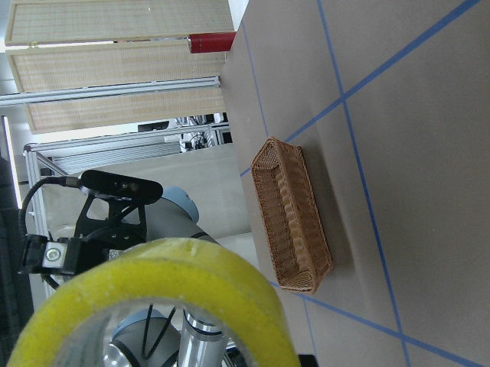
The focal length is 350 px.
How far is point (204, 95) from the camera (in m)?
1.80
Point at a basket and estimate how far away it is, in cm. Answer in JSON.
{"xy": [300, 274], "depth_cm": 84.2}
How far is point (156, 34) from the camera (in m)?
1.67
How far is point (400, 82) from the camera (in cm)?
45.9
